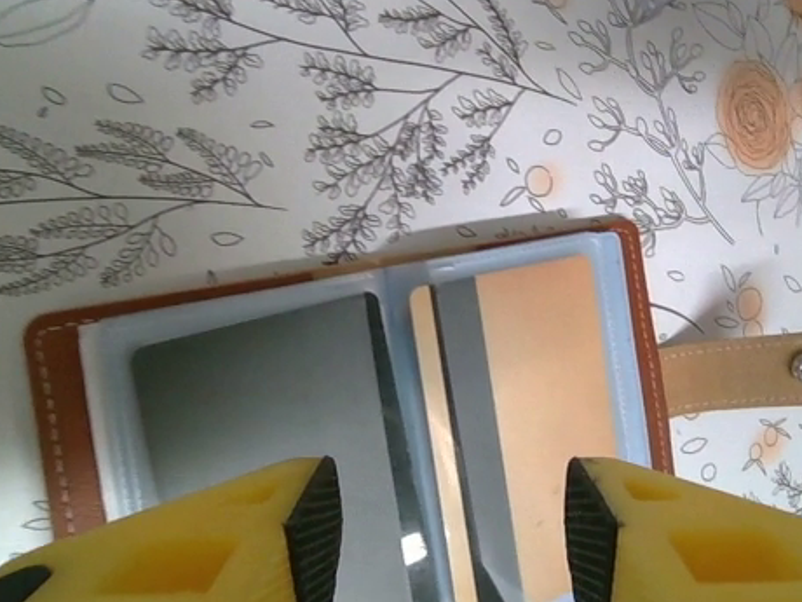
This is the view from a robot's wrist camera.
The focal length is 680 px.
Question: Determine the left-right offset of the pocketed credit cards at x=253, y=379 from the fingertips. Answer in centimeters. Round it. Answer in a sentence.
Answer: The off-center distance of the pocketed credit cards at x=253, y=379 from the gripper centerline is 4 centimeters left.

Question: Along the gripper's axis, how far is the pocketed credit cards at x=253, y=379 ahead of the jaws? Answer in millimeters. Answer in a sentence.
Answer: The forward distance from the fingertips along the gripper's pointing direction to the pocketed credit cards at x=253, y=379 is 45 millimeters.

